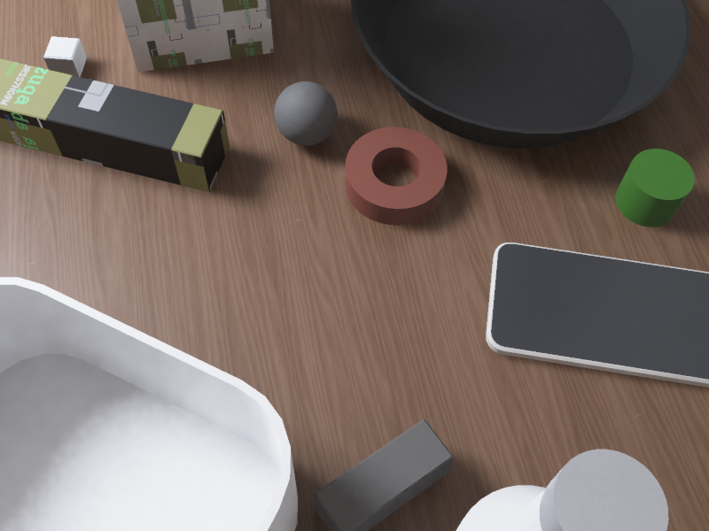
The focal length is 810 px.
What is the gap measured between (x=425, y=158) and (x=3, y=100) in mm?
277

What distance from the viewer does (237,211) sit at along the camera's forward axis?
1.747 ft

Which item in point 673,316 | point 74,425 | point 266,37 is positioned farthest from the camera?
point 266,37

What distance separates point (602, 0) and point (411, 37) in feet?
0.517

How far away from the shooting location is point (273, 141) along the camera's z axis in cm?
56.3

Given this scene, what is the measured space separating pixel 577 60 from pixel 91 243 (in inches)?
14.62

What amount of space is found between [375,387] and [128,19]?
299 mm

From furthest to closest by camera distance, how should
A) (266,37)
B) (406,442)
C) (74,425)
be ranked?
(266,37)
(74,425)
(406,442)

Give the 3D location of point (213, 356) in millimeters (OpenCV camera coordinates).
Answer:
(-84, 54, 480)

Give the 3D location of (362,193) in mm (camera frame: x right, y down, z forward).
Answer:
(5, -46, 519)

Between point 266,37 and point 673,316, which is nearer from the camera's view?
point 673,316

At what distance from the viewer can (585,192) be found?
54.7 centimetres

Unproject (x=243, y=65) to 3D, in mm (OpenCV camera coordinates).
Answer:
(-82, -148, 598)

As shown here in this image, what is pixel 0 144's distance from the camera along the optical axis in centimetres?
55.5

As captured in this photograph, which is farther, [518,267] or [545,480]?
[518,267]

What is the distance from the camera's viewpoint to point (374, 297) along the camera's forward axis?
1.649 feet

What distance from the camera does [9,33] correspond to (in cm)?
60.8

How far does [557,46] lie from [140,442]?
0.411 m

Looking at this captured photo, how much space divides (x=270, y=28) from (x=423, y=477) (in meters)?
0.340

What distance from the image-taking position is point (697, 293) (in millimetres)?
500

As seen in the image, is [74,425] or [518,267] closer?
[74,425]

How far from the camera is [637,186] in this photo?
0.512 meters

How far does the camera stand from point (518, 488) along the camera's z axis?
0.300 metres
